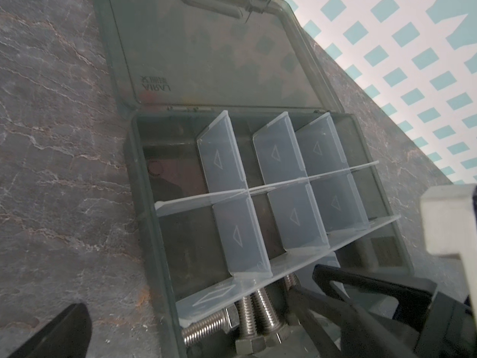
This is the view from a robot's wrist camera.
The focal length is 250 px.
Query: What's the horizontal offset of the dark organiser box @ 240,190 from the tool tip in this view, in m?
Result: right 0.024
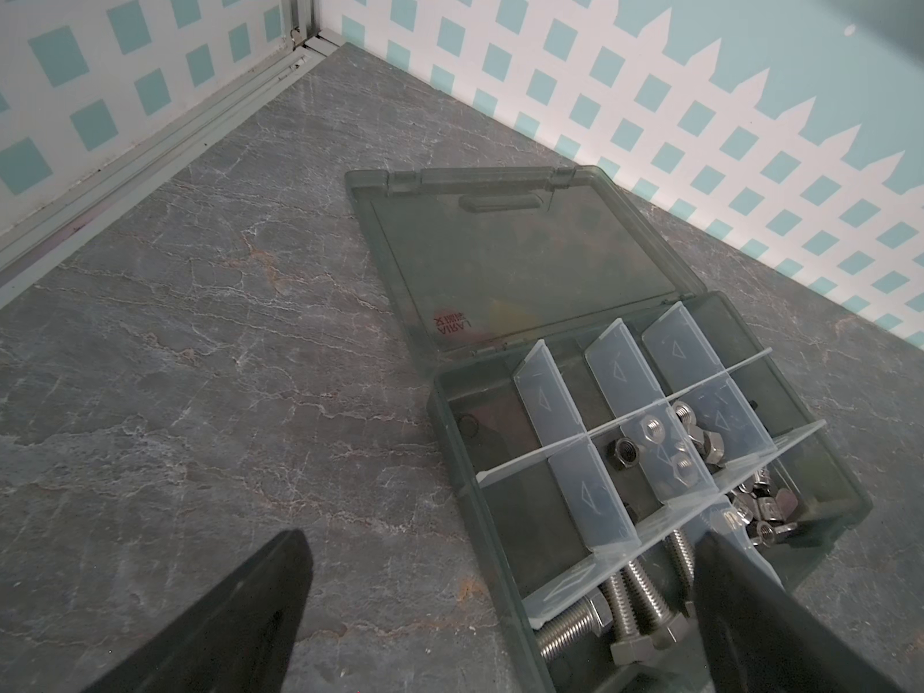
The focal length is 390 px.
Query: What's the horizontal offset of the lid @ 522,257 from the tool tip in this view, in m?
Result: right 0.029
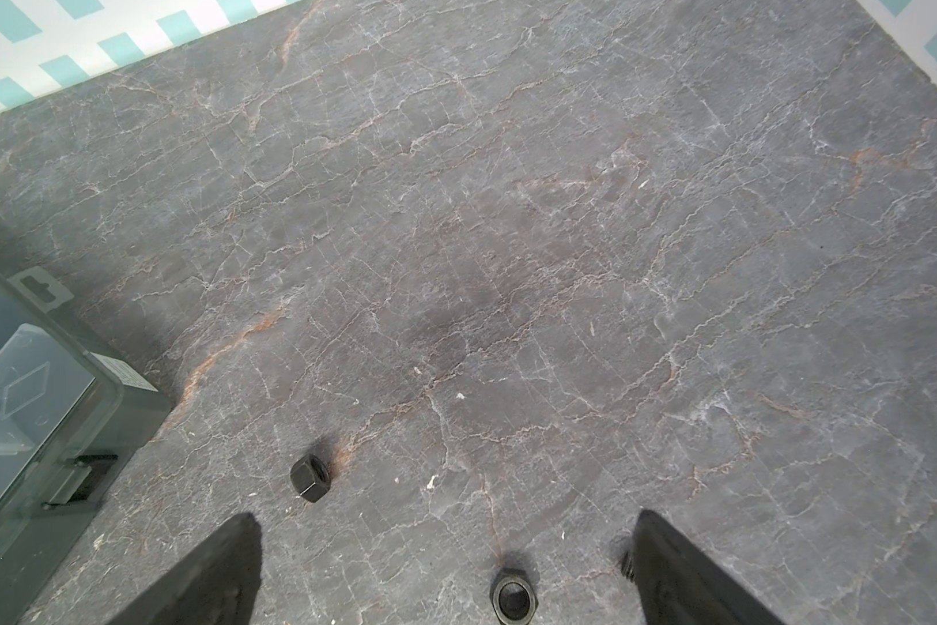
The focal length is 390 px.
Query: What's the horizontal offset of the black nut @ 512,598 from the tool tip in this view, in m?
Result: right 0.034
